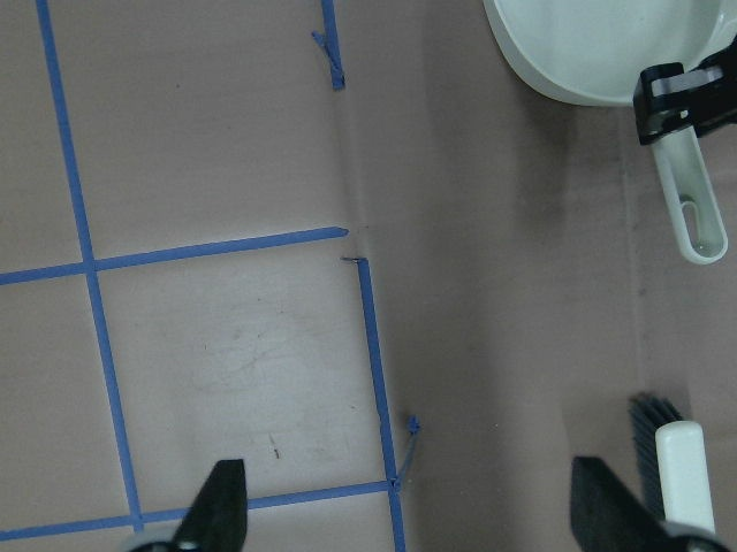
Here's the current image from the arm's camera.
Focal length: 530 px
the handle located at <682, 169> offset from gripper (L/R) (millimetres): right: 217
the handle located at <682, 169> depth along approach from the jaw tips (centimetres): 25.2
